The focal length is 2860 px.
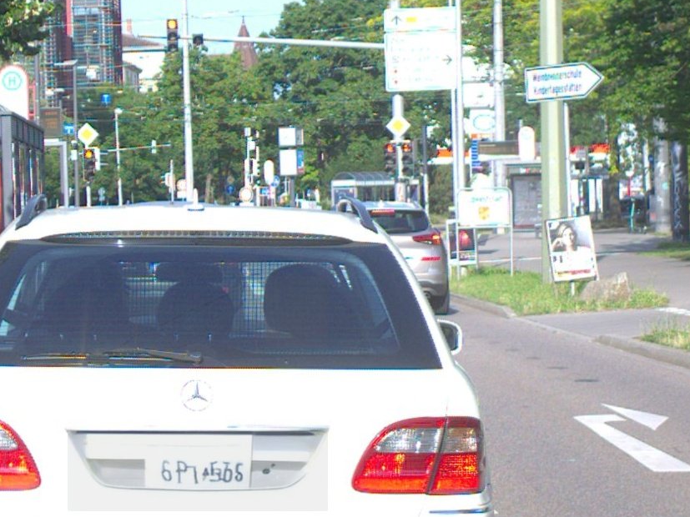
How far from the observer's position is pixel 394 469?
7.60m

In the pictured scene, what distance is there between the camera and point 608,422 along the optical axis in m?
19.2

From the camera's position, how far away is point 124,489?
759 cm

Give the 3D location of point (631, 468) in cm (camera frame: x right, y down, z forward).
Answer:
(159, 116, 1603)

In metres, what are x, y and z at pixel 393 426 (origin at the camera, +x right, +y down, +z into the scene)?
(0.13, 0.44, 7.61)

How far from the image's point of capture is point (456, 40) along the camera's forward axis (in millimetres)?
67982

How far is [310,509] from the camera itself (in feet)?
25.1

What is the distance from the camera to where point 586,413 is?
791 inches

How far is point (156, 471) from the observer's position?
7.64 metres

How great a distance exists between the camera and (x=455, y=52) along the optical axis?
223ft

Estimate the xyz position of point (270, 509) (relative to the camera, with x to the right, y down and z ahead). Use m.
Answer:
(-0.20, 0.66, 7.58)

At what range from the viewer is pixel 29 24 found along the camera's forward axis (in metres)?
29.2
